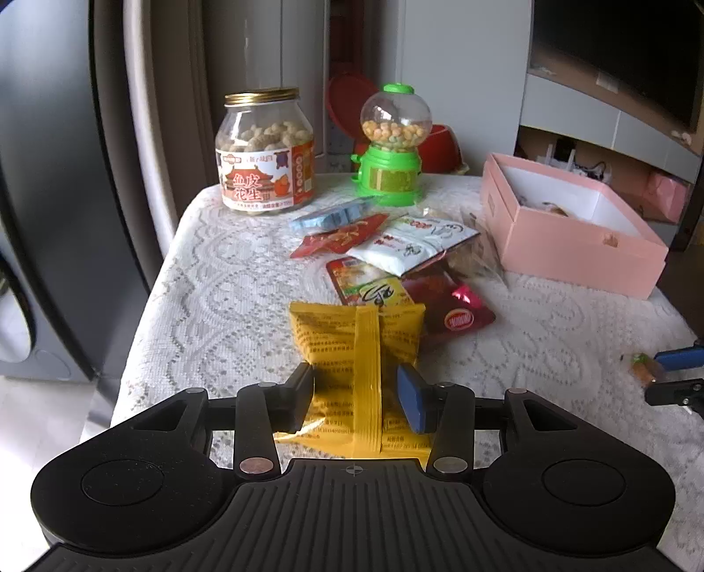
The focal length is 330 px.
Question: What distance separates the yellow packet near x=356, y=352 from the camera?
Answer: approx. 14.7 centimetres

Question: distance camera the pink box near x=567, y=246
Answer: approx. 26.3 centimetres

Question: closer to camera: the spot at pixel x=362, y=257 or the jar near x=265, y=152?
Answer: the spot at pixel x=362, y=257

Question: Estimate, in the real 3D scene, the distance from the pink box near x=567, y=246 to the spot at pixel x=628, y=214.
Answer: approx. 17.6 centimetres

